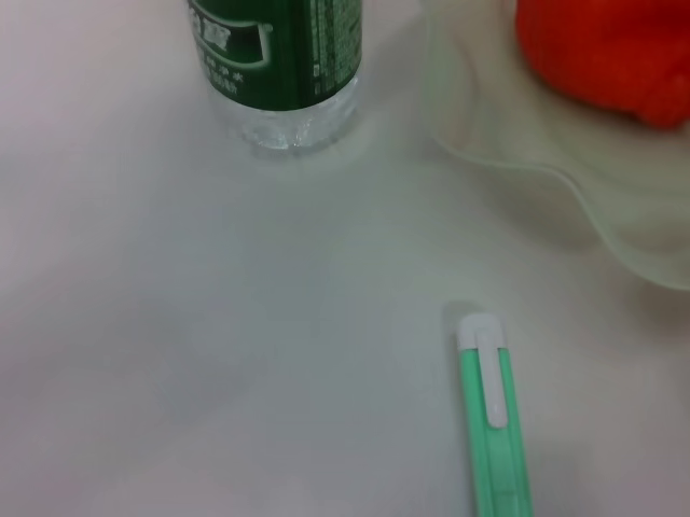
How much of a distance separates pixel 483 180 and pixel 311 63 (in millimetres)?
81

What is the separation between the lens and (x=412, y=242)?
0.237 m

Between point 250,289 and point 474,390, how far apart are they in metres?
0.083

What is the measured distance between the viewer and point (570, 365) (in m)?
0.216

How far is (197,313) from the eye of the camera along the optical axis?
0.734 feet

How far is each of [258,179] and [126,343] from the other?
7.7 cm

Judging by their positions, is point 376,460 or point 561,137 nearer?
point 376,460

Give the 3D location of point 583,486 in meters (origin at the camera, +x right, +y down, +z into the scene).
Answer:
(0.070, 0.068, 0.199)

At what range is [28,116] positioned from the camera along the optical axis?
0.857ft

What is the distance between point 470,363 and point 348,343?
0.041m

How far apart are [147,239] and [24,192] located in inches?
2.05

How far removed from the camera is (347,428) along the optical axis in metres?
0.206

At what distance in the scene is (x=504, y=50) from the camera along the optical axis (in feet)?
0.888

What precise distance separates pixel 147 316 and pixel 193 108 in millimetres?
90

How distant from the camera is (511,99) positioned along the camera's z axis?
263 millimetres

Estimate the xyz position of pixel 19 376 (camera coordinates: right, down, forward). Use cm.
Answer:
(-10.8, 3.8, 21.4)

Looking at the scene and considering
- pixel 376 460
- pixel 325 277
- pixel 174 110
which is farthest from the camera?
pixel 174 110

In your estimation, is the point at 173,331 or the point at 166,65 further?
the point at 166,65

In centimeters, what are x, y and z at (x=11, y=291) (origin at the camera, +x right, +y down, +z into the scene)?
(-11.7, 1.1, 22.7)

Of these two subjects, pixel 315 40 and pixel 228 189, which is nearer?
pixel 315 40

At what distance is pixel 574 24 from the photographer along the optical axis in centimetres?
23.1

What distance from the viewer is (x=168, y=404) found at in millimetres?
210

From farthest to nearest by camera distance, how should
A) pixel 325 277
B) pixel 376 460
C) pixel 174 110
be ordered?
pixel 174 110 → pixel 325 277 → pixel 376 460
